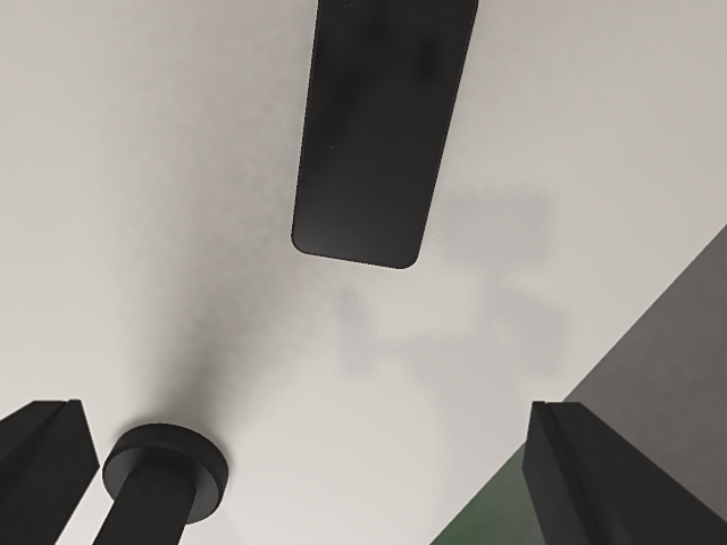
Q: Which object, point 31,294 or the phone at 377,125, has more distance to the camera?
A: Point 31,294
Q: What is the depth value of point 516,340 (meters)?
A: Around 0.366 meters
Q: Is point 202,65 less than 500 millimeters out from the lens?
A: Yes
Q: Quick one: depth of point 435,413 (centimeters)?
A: Around 39.8 centimeters
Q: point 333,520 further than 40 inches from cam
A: No
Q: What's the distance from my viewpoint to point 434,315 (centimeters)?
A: Around 35.9 centimeters
